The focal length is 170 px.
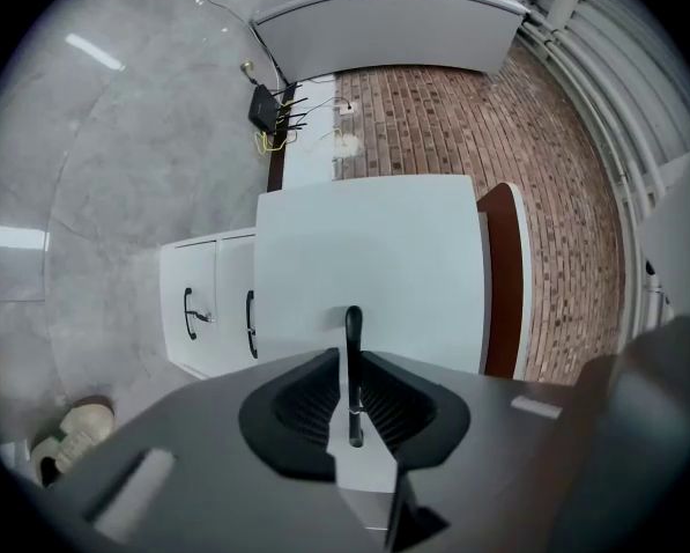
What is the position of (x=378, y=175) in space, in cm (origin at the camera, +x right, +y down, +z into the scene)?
(16.0, -48.8, 75.5)

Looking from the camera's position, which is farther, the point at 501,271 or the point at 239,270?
the point at 239,270

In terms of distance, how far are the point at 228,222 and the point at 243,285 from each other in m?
0.487

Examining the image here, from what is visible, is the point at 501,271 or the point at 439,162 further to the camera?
the point at 439,162

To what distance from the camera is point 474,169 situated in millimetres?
647

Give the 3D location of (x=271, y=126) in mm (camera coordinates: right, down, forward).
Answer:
(-404, -796, 713)

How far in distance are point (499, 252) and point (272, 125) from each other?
3.683 feet

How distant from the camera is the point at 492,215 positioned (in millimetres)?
166

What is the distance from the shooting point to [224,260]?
11.39 inches

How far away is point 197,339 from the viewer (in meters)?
0.315

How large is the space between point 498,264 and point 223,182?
0.843 m

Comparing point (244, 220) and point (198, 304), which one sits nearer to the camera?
point (198, 304)

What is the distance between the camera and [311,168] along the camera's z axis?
0.802 meters

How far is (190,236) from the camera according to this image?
1.457ft

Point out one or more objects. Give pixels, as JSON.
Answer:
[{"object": "handle", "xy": [354, 319]}]

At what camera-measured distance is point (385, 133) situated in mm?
739

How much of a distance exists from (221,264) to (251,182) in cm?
62.9

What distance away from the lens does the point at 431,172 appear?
0.699 metres
